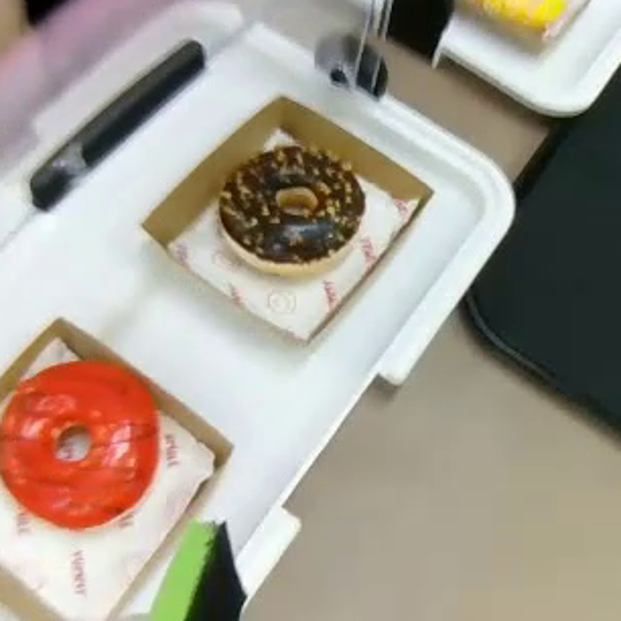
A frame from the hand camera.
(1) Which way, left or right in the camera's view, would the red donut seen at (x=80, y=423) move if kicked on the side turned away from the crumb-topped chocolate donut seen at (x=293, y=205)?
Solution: right
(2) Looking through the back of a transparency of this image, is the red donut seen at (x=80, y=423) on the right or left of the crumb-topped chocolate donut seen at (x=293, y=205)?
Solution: right
